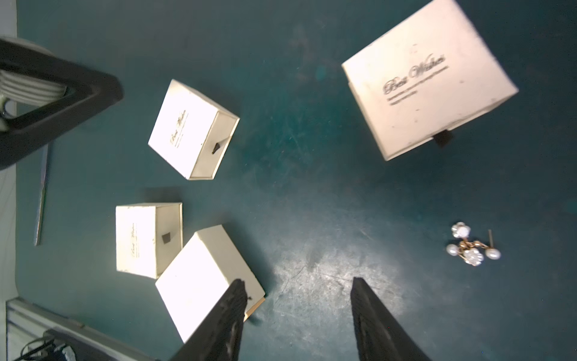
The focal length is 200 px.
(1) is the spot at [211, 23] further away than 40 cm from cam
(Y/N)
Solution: N
